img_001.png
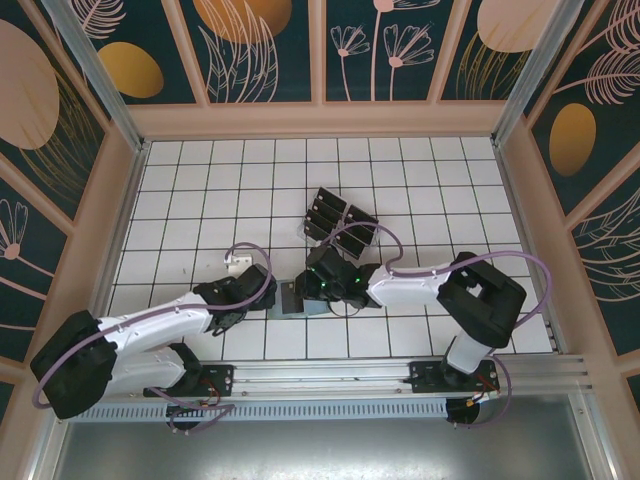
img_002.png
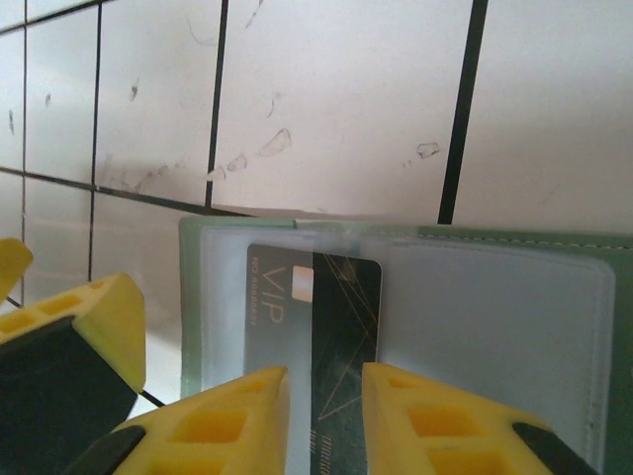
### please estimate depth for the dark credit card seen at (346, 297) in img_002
12.2 centimeters

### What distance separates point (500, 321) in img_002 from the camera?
9.8 centimeters

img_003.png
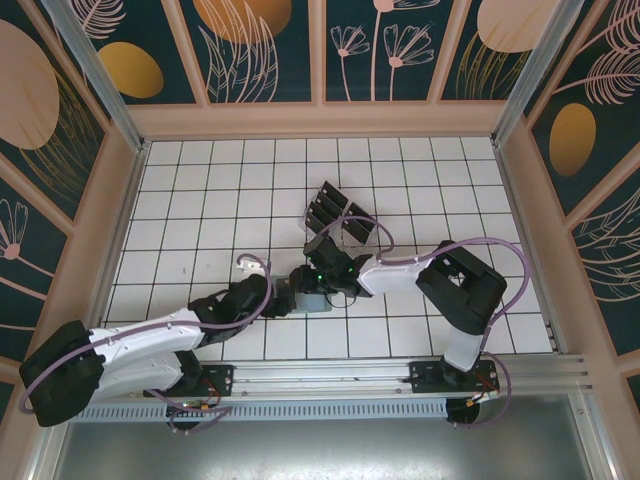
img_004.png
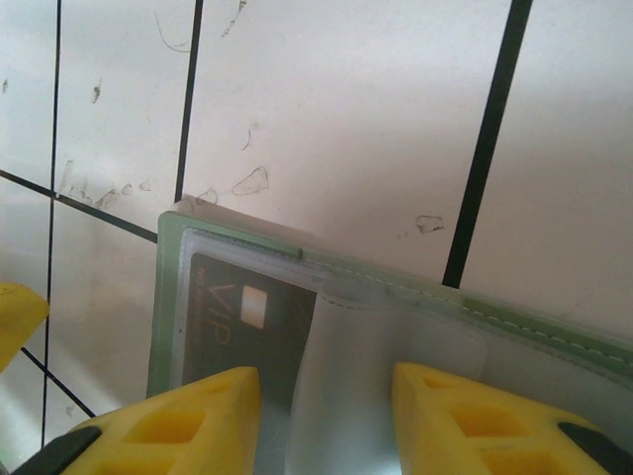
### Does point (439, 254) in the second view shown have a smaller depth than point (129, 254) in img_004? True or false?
true

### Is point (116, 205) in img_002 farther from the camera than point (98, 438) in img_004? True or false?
true

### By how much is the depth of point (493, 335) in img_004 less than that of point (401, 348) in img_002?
3.0 centimeters

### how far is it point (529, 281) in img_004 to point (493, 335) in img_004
1.4 centimeters

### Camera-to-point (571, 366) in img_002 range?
9.1 centimeters

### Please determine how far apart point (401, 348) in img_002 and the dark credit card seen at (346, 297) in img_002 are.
2.2 centimeters

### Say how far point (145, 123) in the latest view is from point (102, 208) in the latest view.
4.8 centimeters

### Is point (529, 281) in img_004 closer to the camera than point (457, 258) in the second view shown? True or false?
true

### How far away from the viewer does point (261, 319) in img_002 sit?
14.5 centimeters

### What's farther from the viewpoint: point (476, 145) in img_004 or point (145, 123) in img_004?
point (145, 123) in img_004

